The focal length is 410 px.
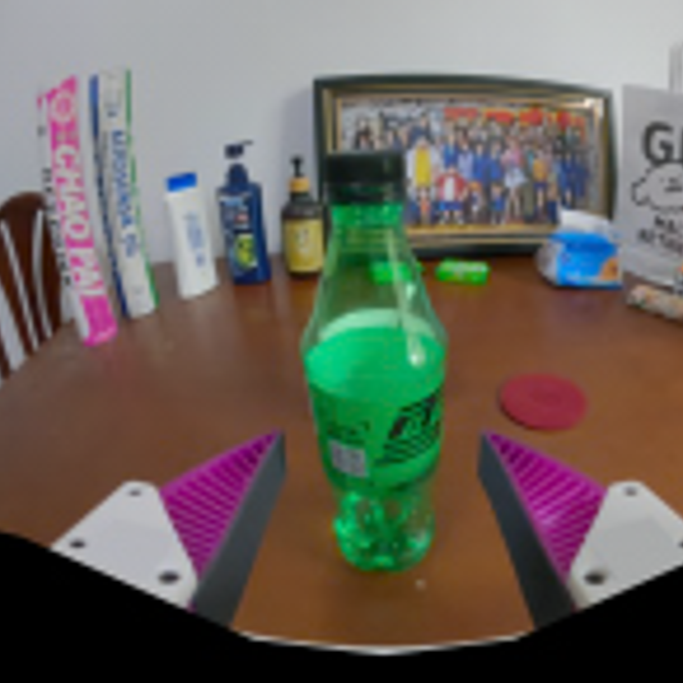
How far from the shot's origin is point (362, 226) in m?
0.14

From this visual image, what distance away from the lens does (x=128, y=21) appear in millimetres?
593

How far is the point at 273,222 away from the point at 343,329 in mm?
723

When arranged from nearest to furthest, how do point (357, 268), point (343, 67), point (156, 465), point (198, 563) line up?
point (198, 563)
point (357, 268)
point (156, 465)
point (343, 67)

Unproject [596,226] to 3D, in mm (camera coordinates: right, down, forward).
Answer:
(416, -178, 557)

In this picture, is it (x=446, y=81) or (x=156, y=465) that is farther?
(x=446, y=81)

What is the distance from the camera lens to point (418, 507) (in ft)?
0.69

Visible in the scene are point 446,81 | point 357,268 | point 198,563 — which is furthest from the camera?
point 446,81

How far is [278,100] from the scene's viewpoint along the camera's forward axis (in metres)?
0.70

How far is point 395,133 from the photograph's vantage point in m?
0.68

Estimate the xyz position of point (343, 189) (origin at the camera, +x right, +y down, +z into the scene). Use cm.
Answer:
(0.0, -5.3, 13.6)

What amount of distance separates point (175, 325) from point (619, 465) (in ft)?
1.92

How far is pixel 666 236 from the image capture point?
0.53 m

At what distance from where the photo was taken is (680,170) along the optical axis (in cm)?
46.0

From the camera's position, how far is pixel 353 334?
0.514ft

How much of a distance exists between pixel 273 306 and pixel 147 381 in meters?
0.23

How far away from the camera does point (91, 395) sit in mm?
429

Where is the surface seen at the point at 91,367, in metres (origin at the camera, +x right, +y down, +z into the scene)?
(-0.345, 0.047, 0.485)

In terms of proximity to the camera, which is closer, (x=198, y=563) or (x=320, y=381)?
(x=198, y=563)

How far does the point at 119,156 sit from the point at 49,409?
367mm

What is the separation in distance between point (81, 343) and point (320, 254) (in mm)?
432

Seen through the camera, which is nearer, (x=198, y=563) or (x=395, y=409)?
(x=198, y=563)

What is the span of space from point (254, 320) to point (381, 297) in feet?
1.48
